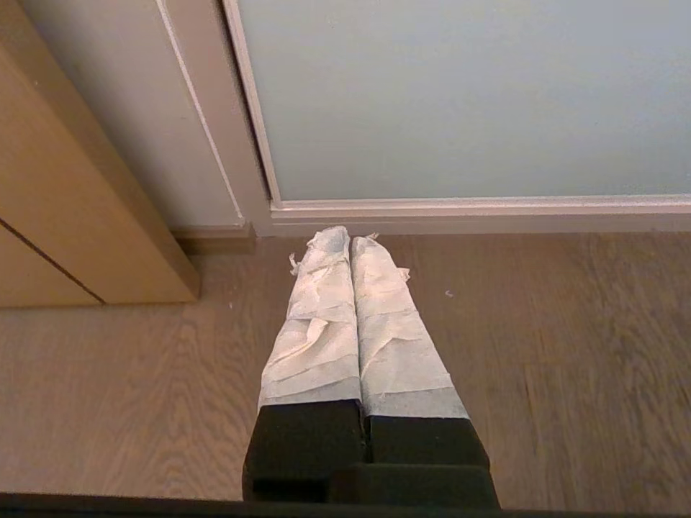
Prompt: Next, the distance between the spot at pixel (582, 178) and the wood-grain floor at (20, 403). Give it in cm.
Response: Roughly 94.2 cm

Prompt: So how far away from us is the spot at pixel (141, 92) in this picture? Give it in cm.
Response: Roughly 49.7 cm

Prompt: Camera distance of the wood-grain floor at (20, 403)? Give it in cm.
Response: Roughly 69.2 cm

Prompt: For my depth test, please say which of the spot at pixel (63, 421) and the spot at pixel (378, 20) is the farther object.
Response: The spot at pixel (63, 421)

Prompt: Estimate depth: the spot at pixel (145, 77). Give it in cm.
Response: Roughly 47.8 cm

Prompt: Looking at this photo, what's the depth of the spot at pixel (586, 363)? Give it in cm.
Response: Roughly 74.2 cm

